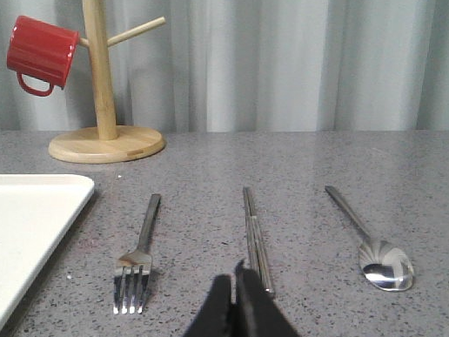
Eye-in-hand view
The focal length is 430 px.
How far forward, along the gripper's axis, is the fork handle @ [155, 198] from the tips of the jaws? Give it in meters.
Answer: It's 0.294 meters.
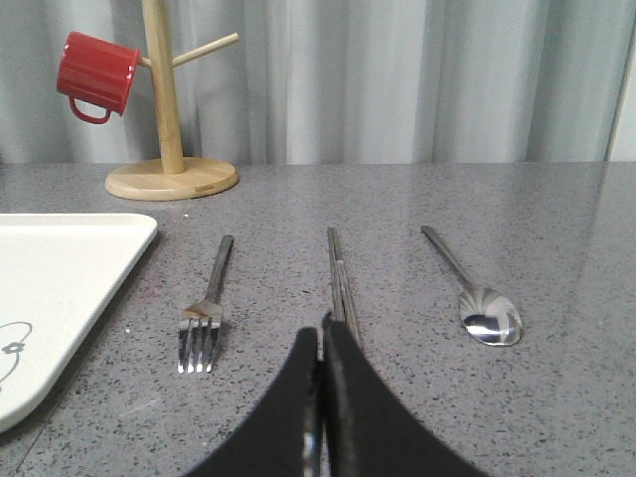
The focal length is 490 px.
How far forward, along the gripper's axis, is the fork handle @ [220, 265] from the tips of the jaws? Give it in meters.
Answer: It's 0.245 meters.
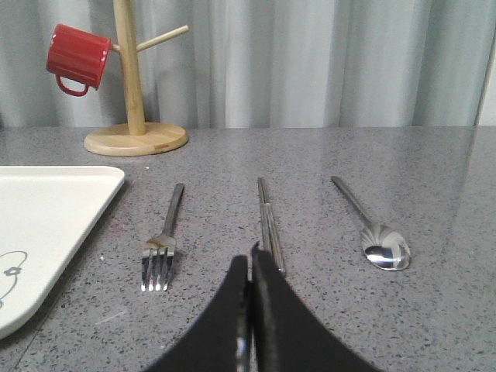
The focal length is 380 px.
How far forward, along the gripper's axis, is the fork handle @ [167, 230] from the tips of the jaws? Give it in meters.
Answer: It's 0.200 meters.
